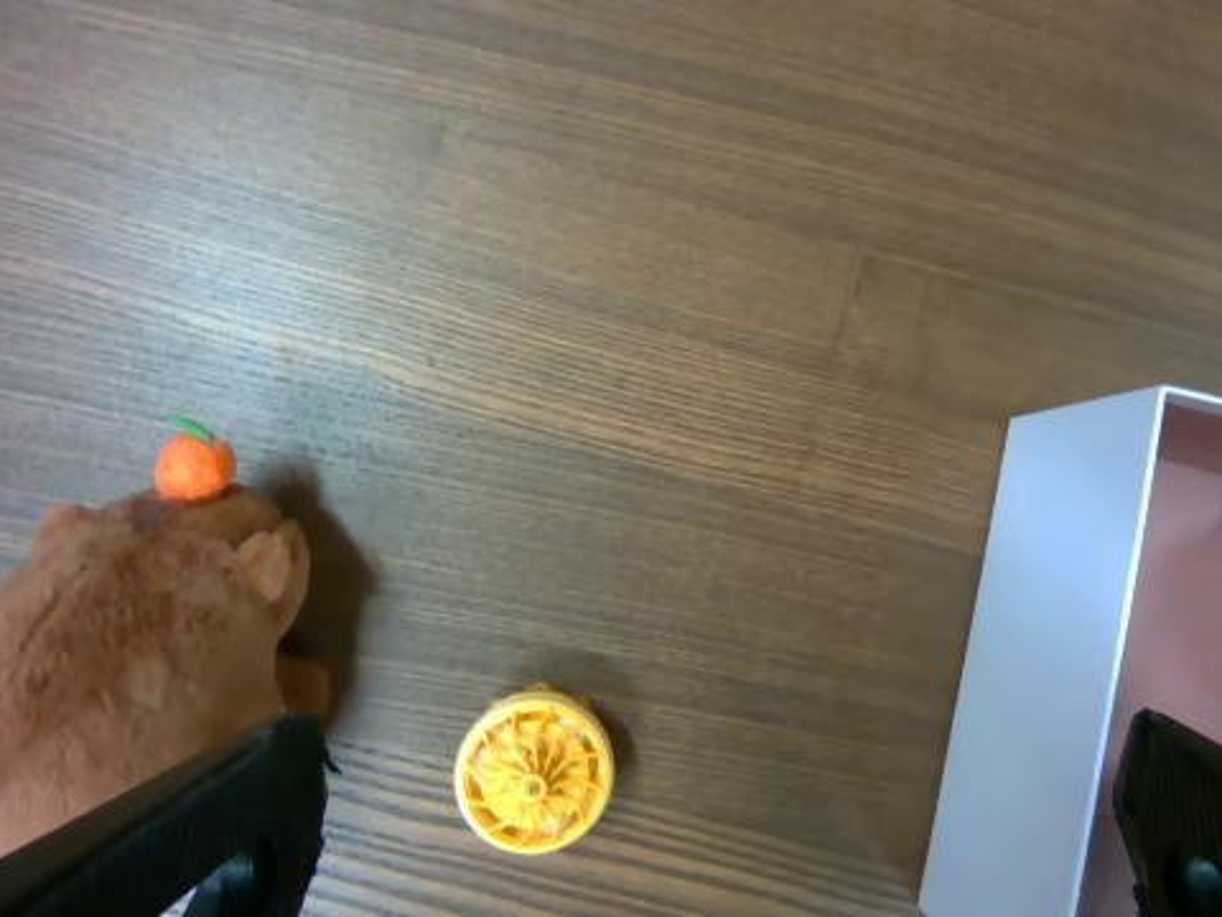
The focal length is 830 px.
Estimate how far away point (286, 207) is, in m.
0.29
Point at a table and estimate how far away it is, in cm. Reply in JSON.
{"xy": [678, 304], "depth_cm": 31.2}
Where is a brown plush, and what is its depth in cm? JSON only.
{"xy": [87, 676], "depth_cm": 20.0}
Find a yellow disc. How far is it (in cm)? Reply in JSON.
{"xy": [533, 770], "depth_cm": 26.7}
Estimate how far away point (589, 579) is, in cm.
30.0
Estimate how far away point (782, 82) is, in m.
0.32
